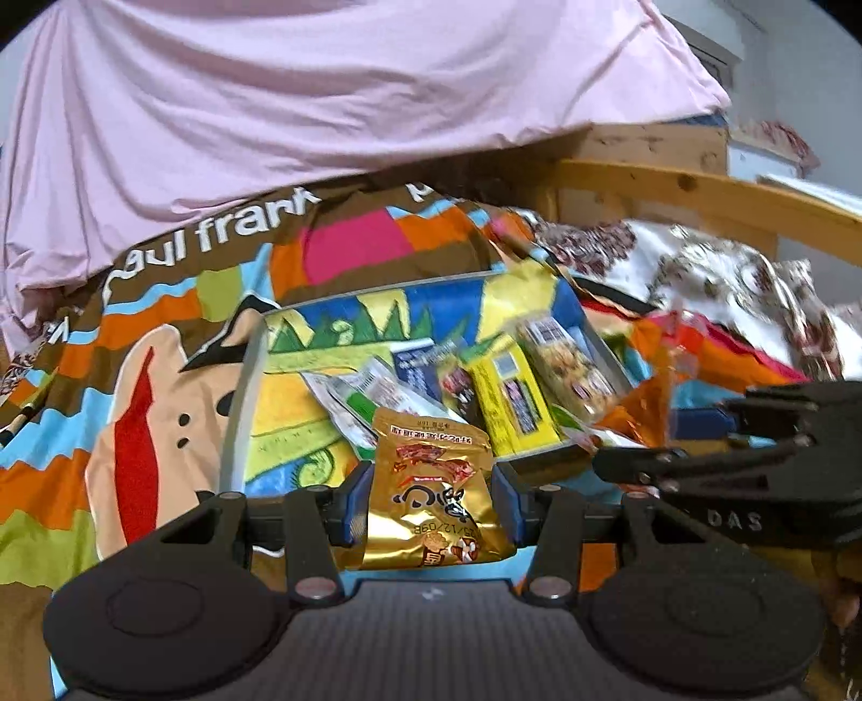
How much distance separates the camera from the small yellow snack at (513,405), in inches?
12.2 in

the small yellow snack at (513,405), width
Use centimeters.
4.9 cm

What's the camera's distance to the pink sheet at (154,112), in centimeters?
49.1 cm

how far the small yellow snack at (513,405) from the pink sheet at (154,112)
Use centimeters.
80.9 cm

